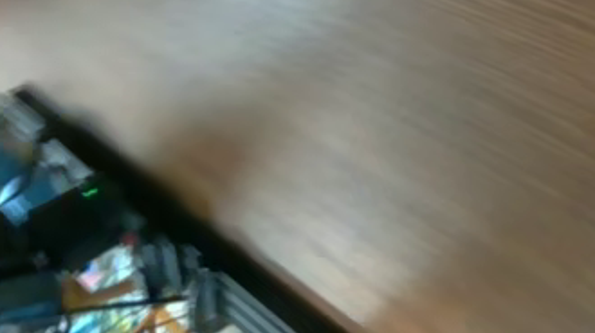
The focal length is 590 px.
deeper of the spot at (x=282, y=265) and the spot at (x=363, y=116): The spot at (x=282, y=265)
direct distance the spot at (x=466, y=328)–the spot at (x=363, y=116): 12.0 cm
more remote of the spot at (x=556, y=299) and the spot at (x=466, y=328): The spot at (x=466, y=328)
further back: the spot at (x=22, y=60) or the spot at (x=9, y=177): The spot at (x=9, y=177)
point-to-point distance the spot at (x=556, y=299)–the spot at (x=282, y=265): 20.4 cm
true distance the spot at (x=22, y=60) to the spot at (x=9, y=177): 140.8 cm
the spot at (x=141, y=177) z-depth: 51.6 cm
